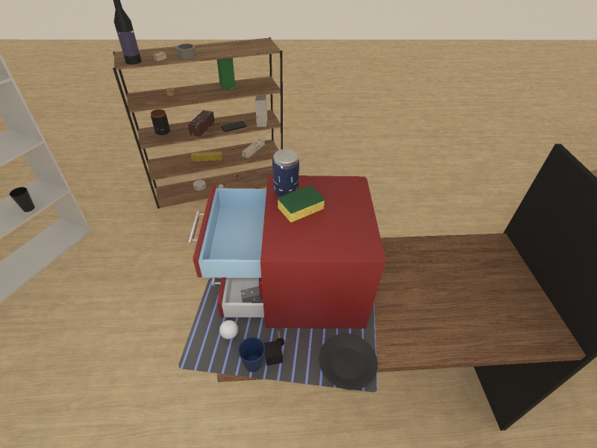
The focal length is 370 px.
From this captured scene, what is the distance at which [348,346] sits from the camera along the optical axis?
1.094m

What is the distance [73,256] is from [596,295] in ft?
7.881

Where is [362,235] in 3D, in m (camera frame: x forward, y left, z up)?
(0.993, -0.170, -0.031)

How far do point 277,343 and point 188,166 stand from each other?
5.439 ft

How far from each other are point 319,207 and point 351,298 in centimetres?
26.8

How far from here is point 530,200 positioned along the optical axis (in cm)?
131.6

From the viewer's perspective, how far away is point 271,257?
931mm

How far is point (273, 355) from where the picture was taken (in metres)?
1.026

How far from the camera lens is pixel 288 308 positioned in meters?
1.064

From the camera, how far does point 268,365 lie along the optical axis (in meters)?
1.053

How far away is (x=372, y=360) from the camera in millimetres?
1054

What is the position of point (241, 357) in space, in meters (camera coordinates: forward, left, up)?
(0.981, 0.150, -0.350)

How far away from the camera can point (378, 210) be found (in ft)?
8.178

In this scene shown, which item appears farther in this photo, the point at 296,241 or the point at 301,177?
the point at 301,177

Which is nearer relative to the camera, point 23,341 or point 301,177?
point 301,177

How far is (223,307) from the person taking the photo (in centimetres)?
110.4

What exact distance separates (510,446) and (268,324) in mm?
1171

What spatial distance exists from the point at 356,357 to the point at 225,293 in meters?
0.427

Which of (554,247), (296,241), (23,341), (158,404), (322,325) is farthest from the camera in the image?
(23,341)

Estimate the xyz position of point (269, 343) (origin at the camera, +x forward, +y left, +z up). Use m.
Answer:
(1.053, 0.083, -0.336)

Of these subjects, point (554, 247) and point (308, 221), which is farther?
point (554, 247)

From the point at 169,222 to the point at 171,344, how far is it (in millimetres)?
854

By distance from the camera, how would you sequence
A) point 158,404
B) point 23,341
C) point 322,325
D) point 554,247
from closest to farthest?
1. point 322,325
2. point 554,247
3. point 158,404
4. point 23,341
